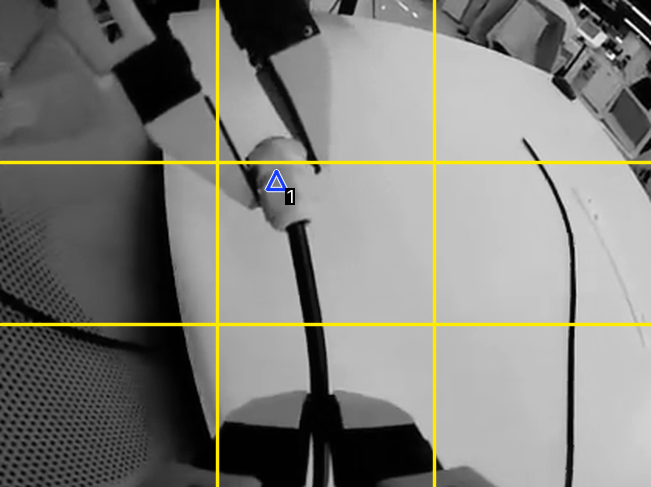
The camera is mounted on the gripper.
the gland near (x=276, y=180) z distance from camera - 10.7 centimeters
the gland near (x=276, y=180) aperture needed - 2.0 centimeters
